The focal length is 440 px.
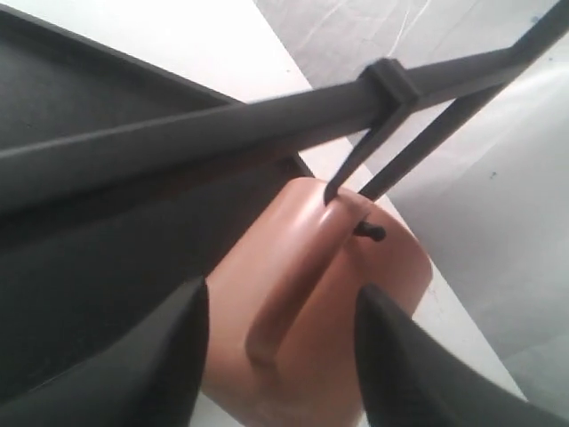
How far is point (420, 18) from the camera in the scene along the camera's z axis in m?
0.64

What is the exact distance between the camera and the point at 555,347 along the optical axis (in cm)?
58.5

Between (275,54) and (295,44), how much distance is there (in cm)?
14.3

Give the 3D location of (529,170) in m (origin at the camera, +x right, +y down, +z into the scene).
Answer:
(0.307, -0.031, 0.552)

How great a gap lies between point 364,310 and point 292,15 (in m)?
0.81

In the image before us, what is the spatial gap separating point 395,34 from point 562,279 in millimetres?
412

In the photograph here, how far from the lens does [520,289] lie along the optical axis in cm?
60.0

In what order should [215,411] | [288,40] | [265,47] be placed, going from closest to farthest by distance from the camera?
[215,411], [265,47], [288,40]

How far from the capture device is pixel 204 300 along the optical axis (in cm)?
10.5

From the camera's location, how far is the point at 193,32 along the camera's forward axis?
0.64m

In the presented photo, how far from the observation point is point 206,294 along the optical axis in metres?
0.11

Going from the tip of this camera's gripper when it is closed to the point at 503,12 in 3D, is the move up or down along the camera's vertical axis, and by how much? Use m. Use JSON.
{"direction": "up", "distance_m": 0.259}

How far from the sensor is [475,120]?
594 mm

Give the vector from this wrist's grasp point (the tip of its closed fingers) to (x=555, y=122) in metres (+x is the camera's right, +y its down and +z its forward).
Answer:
(0.319, -0.117, 0.398)

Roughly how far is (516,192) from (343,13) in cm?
39.8

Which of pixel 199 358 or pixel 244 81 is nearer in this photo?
pixel 199 358

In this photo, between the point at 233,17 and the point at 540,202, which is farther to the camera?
the point at 233,17

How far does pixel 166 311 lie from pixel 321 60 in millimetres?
751

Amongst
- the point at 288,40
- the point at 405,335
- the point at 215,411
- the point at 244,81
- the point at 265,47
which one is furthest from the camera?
the point at 288,40

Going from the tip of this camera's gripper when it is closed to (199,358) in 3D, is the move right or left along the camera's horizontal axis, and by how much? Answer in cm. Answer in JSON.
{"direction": "left", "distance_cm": 2.0}

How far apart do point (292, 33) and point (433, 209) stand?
0.43 metres

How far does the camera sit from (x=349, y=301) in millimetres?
148

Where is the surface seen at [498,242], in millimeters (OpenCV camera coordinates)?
(294, 65, 605)

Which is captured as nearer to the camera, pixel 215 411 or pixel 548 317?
pixel 215 411

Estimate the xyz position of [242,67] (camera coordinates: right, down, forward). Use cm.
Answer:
(-6.0, -18.8, 64.8)

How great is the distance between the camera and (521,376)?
0.63 m

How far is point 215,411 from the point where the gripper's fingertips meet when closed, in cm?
29.1
